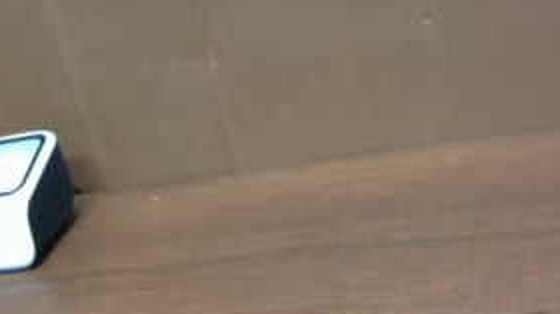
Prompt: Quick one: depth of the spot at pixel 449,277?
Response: It's 43.1 centimeters away.

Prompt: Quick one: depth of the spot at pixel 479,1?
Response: It's 57.5 centimeters away.

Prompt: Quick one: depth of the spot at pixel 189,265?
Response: It's 51.0 centimeters away.

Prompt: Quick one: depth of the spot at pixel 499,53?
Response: It's 59.1 centimeters away.

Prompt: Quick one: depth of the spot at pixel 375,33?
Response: It's 59.4 centimeters away.

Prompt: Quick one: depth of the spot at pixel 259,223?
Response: It's 55.3 centimeters away.

